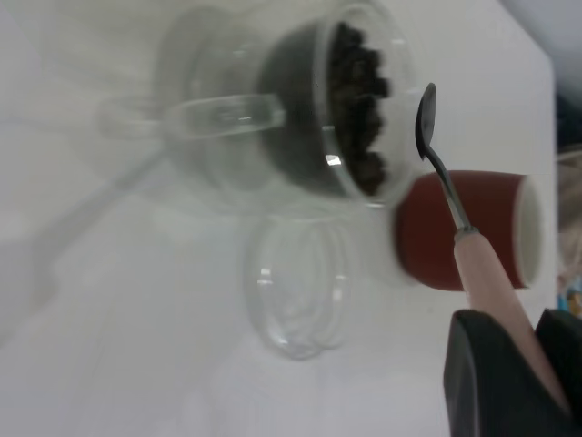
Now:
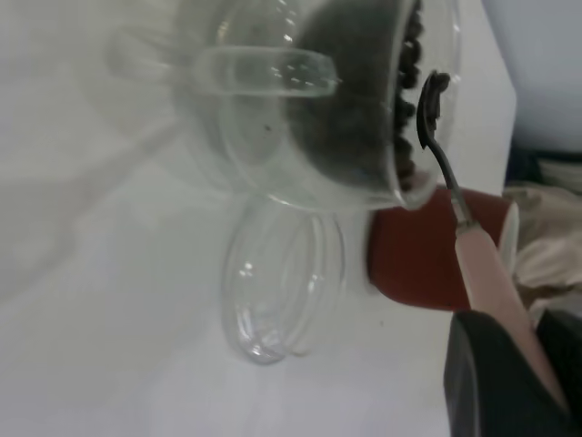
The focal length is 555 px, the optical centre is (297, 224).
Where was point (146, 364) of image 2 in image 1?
[188, 370]
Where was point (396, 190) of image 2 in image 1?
[358, 197]
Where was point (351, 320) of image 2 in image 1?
[391, 311]
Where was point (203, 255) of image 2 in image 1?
[223, 273]
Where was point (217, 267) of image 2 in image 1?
[239, 281]
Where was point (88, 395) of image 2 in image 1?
[140, 400]
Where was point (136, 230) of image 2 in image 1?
[158, 262]
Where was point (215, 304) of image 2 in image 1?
[243, 313]
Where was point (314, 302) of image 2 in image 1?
[346, 299]
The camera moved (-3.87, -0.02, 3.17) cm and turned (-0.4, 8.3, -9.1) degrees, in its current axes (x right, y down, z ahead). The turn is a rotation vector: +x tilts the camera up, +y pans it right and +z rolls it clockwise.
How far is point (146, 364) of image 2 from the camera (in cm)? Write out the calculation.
In image 1: (188, 370)
Lens distortion: small
Without the rotation = (188, 370) rotated by (0.4, -8.3, 9.1) degrees = (79, 346)
Disparity in x = 79 − 146 = -67 px
Pixels from centre = 79 − 297 = -218 px
Depth = (focal length × move right − pixels from centre × move ahead) ÷ disparity = (555 × (-3.87) − (-218) × 3.17) ÷ (-67) = (-2147.85 − (-691.06)) ÷ (-67) = -1456.79 ÷ (-67) = 21.7 cm
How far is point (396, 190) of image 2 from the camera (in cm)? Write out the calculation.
In image 1: (358, 197)
Lens distortion: small
Without the rotation = (358, 197) rotated by (0.4, -8.3, 9.1) degrees = (281, 197)
Disparity in x = 281 − 396 = -115 px
Pixels from centre = 281 − 297 = -16 px
Depth = (focal length × move right − pixels from centre × move ahead) ÷ disparity = (555 × (-3.87) − (-16) × 3.17) ÷ (-115) = (-2147.85 − (-50.72)) ÷ (-115) = -2097.13 ÷ (-115) = 18.2 cm
